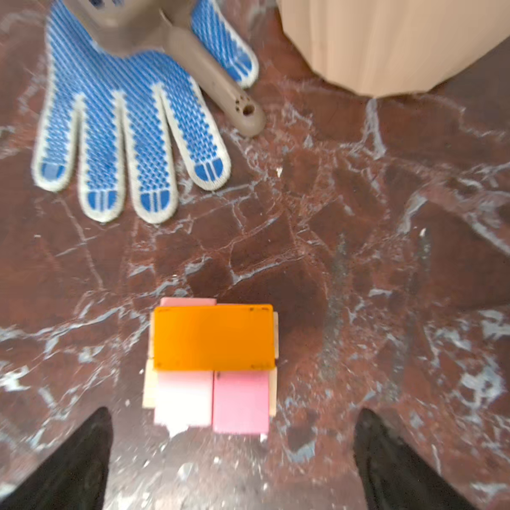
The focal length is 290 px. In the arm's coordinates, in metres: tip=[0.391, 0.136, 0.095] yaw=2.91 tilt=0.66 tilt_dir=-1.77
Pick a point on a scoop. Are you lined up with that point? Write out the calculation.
Scoop: at (128, 27)
Where the gripper would land, going straight down: (230, 382)
Gap right in the image ≈ -0.065 m
Gap up in the image ≈ 0.207 m
Image right, in the arm's axes = (cos(yaw), sin(yaw)) = (cos(2.91), sin(2.91)) = (-0.973, 0.230)
Image up, in the arm's axes = (-sin(yaw), cos(yaw)) = (-0.230, -0.973)
Move = gap right × image right + gap up × image up = -0.065 × (-0.973, 0.230) + 0.207 × (-0.230, -0.973) = (0.016, -0.216) m
New position = tip + move = (0.391, 0.136) + (0.016, -0.216) = (0.407, -0.080) m
Length of the move = √(0.016² + (-0.216)²) = 0.217 m
Lined up (within 0.02 m)? 0.217 ≥ 0.02, so no
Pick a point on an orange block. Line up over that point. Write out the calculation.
Orange block: at (205, 337)
Where the gripper would land, going straight down: (230, 382)
Gap right in the image ≈ -0.012 m
Gap up in the image ≈ 0.022 m
Image right, in the arm's axes = (cos(yaw), sin(yaw)) = (cos(2.91), sin(2.91)) = (-0.973, 0.230)
Image up, in the arm's axes = (-sin(yaw), cos(yaw)) = (-0.230, -0.973)
Move = gap right × image right + gap up × image up = -0.012 × (-0.973, 0.230) + 0.022 × (-0.230, -0.973) = (0.007, -0.024) m
New position = tip + move = (0.391, 0.136) + (0.007, -0.024) = (0.398, 0.112) m
Length of the move = √(0.007² + (-0.024)²) = 0.025 m
Lined up before the move (within 0.02 m)? 0.025 ≥ 0.02, so no
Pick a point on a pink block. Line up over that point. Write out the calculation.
Pink block: at (242, 388)
Where the gripper would land, going straight down: (230, 382)
Gap right in the image ≈ 0.006 m
Gap up in the image ≈ -0.004 m
Image right, in the arm's axes = (cos(yaw), sin(yaw)) = (cos(2.91), sin(2.91)) = (-0.973, 0.230)
Image up, in the arm's axes = (-sin(yaw), cos(yaw)) = (-0.230, -0.973)
Move = gap right × image right + gap up × image up = 0.006 × (-0.973, 0.230) + (-0.004) × (-0.230, -0.973) = (-0.005, 0.005) m
New position = tip + move = (0.391, 0.136) + (-0.005, 0.005) = (0.386, 0.141) m
Length of the move = √((-0.005)² + 0.005²) = 0.007 m
Lined up before the move (within 0.02 m)? 0.007 < 0.02, so yes
